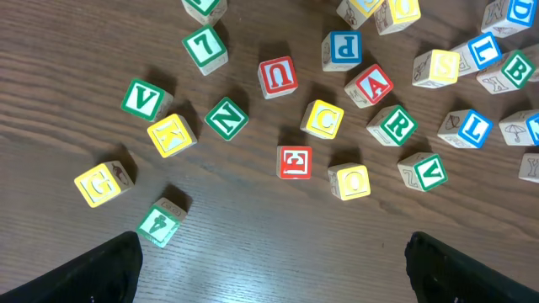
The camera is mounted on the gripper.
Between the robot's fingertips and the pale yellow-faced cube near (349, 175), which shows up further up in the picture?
the pale yellow-faced cube near (349, 175)
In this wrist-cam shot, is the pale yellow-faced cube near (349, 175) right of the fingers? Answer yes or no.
yes
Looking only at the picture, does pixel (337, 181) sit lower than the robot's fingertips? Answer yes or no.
no
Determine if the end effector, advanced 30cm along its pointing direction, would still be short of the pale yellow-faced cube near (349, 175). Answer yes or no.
no
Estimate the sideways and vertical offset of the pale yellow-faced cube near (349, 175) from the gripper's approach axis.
7.4cm to the right / 6.3cm down
